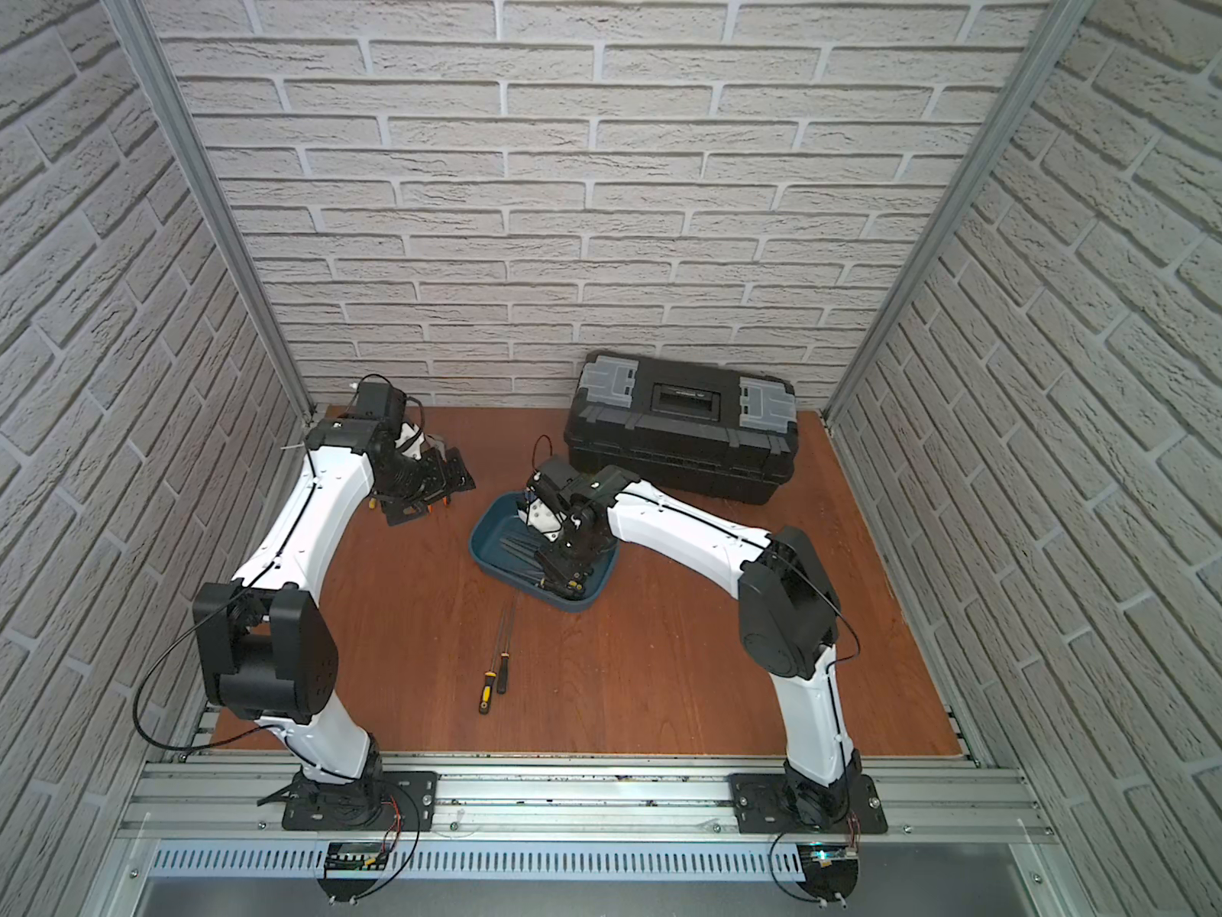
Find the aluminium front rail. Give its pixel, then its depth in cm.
(526, 820), 74.5 cm
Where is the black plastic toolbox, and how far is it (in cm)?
(693, 429), 97.2 cm
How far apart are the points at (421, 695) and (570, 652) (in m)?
0.241
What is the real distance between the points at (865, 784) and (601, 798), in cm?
36.8
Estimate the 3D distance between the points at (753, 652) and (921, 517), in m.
0.639
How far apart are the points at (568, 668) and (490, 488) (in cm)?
38.0
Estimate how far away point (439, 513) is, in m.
1.062
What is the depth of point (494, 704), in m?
0.846
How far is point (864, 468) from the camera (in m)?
1.160
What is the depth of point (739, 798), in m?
0.749
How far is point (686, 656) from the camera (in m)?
0.889
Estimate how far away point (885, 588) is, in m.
0.967
